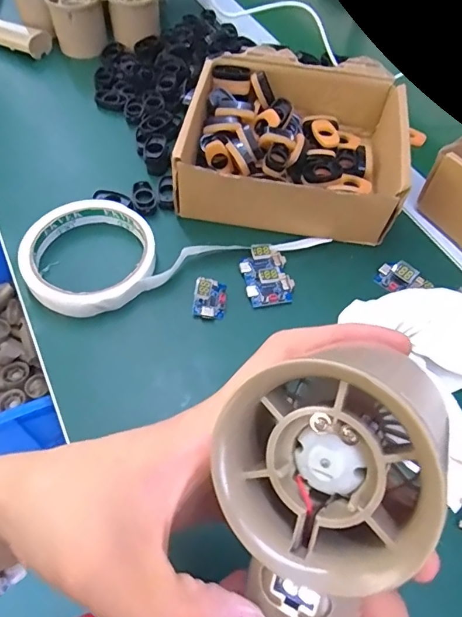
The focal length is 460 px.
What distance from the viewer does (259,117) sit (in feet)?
1.26

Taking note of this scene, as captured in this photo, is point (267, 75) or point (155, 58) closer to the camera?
point (267, 75)

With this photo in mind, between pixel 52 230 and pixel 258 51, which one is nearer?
pixel 52 230

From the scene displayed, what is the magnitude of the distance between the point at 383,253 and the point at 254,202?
0.11m

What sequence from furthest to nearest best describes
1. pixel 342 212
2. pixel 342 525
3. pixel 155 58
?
pixel 155 58, pixel 342 212, pixel 342 525

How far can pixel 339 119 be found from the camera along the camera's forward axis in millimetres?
411

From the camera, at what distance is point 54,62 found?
48.1 cm

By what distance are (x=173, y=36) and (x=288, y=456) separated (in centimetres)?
49.2

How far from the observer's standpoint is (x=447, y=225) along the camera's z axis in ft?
1.17

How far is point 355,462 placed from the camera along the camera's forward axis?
0.393 ft

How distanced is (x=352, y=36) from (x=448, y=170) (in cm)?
119.9

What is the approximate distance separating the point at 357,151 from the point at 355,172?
0.03 metres

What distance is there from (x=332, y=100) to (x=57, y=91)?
0.29m

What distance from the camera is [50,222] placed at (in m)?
0.33

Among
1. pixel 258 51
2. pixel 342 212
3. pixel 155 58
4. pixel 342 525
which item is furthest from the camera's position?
pixel 155 58

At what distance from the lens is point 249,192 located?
12.68 inches

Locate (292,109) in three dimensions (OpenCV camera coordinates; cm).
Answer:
(5.3, -17.0, 38.9)

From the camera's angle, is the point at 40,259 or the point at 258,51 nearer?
the point at 40,259

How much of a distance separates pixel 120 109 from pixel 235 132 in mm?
131

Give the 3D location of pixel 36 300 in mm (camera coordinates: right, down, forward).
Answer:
(-133, -5, 312)

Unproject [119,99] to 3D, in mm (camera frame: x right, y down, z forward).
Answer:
(-106, -198, 432)

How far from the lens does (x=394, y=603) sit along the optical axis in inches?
5.51

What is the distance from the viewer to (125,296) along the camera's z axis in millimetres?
311
